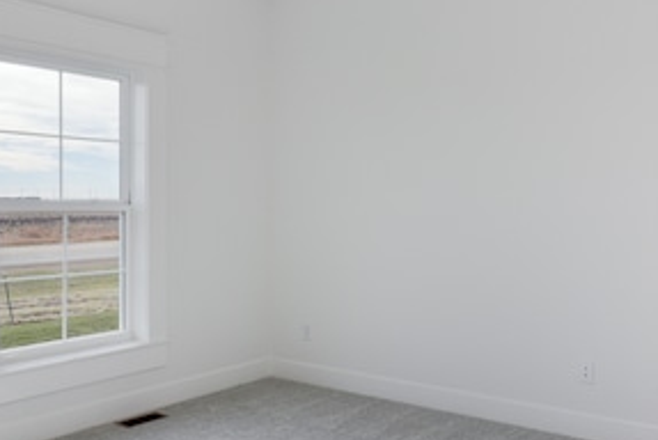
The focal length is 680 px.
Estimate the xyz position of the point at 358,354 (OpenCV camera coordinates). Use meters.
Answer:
(0.21, 0.93, 4.70)

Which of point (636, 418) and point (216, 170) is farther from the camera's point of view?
point (216, 170)

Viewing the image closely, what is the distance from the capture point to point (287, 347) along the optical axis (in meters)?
5.09

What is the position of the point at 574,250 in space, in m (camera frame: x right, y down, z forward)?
(1.36, 0.17, 3.75)

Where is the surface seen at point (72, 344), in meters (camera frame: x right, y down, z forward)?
(-1.48, 0.73, 3.99)

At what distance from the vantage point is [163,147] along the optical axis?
4.37 m

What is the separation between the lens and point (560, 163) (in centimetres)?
379

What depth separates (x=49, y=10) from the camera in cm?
375

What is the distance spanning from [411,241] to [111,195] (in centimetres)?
190

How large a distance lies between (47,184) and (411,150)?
219 centimetres

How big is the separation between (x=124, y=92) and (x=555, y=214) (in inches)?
106

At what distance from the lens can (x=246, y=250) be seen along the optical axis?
16.4 feet

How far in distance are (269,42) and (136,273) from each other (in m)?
2.02

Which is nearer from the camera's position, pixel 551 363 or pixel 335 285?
pixel 551 363

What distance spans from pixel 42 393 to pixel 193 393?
3.48 feet

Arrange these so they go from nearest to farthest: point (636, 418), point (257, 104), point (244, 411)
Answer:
point (636, 418), point (244, 411), point (257, 104)

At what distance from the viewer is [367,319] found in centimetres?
465

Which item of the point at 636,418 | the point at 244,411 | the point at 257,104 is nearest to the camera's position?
the point at 636,418

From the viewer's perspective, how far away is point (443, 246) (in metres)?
4.28

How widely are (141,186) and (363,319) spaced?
5.59 feet

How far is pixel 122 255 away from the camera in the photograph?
4.29m

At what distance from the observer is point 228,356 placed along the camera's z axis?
190 inches

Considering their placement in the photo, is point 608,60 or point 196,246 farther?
point 196,246
